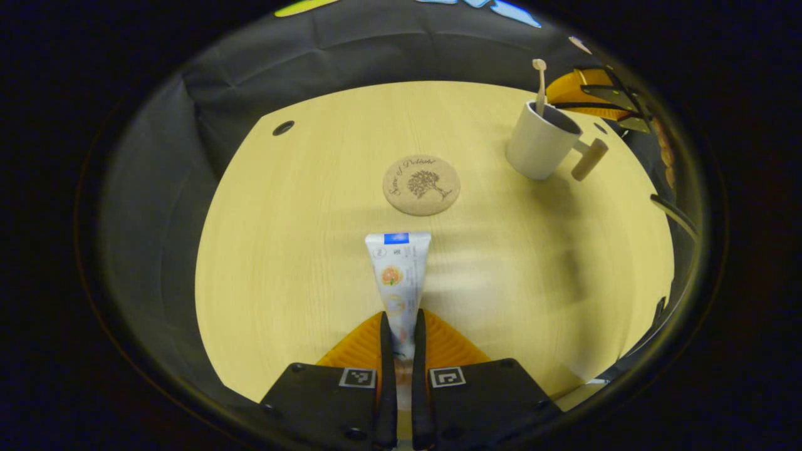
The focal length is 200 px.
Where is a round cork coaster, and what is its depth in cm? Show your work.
Pixel: (421, 179)
Edge pixels: (383, 185), (460, 185)
Size in pixels = 460 - 383 = 77 px
Real size ~ 8.7 cm
Distance = focal length * real size / size in pixels = 200 * 8.7 / 77 = 22.6 cm
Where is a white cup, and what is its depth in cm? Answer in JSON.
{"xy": [547, 135], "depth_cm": 14.9}
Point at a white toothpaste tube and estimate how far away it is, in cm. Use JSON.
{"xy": [399, 249], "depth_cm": 11.0}
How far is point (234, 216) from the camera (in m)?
0.227
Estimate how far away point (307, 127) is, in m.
0.312
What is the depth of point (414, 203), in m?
0.204
